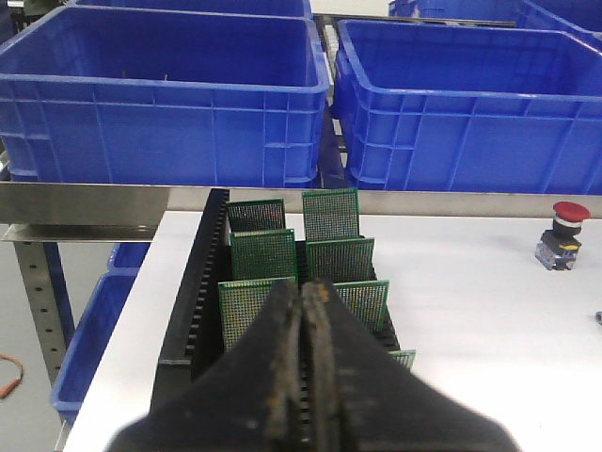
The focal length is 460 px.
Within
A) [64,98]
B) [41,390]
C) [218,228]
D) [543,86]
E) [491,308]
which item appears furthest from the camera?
[41,390]

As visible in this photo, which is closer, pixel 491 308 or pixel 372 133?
pixel 491 308

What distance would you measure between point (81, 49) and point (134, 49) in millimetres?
86

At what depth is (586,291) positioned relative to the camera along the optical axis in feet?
1.721

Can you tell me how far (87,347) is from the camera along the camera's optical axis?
86.5 cm

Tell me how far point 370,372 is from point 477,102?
570 millimetres

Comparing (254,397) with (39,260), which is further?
(39,260)

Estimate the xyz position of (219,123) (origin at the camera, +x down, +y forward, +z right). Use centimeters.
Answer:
(-10.2, 58.1, -10.4)

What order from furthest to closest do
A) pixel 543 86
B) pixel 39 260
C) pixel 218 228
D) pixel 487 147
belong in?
pixel 543 86, pixel 39 260, pixel 487 147, pixel 218 228

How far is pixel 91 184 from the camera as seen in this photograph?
61.1 centimetres

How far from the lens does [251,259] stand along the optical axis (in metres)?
0.425

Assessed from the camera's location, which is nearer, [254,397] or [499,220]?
[254,397]

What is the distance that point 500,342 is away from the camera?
447mm

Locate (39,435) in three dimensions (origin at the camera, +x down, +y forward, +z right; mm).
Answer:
(531, 1070, -604)

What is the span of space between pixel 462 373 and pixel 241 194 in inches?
14.11

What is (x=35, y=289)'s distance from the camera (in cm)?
81.9

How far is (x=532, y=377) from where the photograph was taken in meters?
0.411

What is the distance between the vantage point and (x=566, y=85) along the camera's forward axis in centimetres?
83.0

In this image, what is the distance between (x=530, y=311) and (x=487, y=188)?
0.738 feet

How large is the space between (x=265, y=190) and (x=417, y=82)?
422 millimetres

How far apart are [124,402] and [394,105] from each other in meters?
0.435

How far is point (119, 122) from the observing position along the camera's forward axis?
0.573 meters

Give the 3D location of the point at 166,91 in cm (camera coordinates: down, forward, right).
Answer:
(-13.5, 55.1, -16.1)
